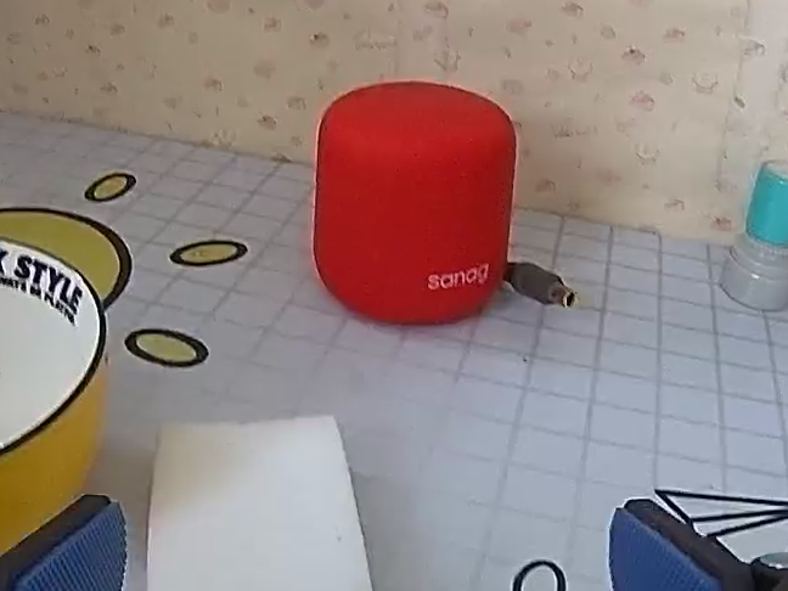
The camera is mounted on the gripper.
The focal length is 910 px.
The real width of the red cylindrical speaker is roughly seven centimetres.
